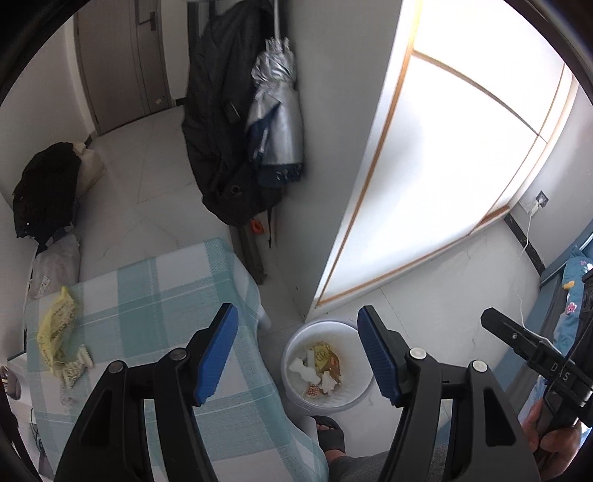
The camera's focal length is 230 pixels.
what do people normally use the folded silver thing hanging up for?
keeping off the rain
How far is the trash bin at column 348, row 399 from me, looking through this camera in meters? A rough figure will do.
0.40
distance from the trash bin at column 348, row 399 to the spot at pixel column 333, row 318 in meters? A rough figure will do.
0.18
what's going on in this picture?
it's a wide-angle view down into a room, with dark gripper fingers over a plaid-covered surface and a bin on the tiled floor, plus an umbrella and a black item hanging up near a glossy white panel.
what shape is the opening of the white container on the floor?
round
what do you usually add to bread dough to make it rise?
yeast
